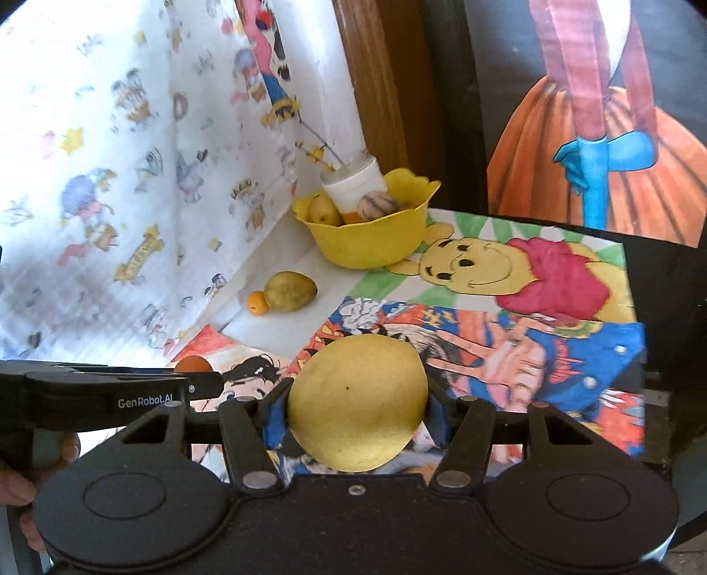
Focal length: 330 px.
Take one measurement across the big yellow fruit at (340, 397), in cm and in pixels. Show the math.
Real span: about 4.8 cm
Opposite edges: (293, 384), (422, 420)
Apparent span = sqrt((422 - 293)^2 + (420 - 384)^2) = 134 px
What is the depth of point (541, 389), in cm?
26.6
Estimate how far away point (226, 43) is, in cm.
31.0
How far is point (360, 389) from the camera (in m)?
0.11
